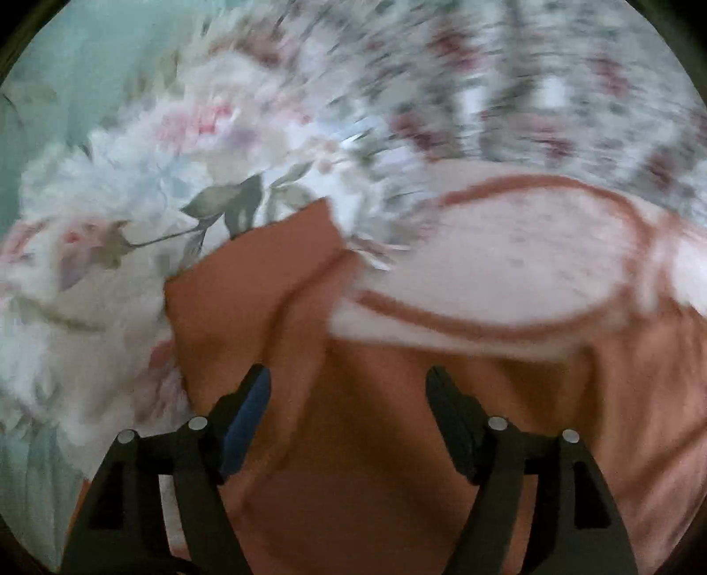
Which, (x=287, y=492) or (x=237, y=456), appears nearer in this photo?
(x=237, y=456)

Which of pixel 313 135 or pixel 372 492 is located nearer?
pixel 372 492

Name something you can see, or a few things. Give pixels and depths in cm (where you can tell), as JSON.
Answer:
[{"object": "floral bedsheet", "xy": [530, 89]}, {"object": "blanket", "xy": [508, 266], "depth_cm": 16.6}, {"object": "garment", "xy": [376, 442], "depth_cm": 12.8}, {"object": "pale floral quilt", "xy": [111, 199]}]

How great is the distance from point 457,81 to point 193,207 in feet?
0.75

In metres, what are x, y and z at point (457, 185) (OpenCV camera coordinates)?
(0.092, -0.093, 0.203)

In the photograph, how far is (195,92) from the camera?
0.12 m

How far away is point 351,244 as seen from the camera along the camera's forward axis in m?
0.20

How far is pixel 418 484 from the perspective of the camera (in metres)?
0.11

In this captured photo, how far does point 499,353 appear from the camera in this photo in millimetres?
138

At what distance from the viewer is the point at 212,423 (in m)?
0.07

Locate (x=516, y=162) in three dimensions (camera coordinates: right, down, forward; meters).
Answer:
(0.147, -0.117, 0.183)

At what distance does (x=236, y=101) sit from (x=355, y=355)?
0.631 feet

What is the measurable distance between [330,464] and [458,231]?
0.18 m

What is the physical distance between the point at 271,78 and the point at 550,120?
9.59 inches

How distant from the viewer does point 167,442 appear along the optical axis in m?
0.07

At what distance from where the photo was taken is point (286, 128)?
0.17 meters

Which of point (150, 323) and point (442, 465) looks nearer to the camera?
point (442, 465)

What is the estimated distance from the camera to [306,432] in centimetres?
14.1
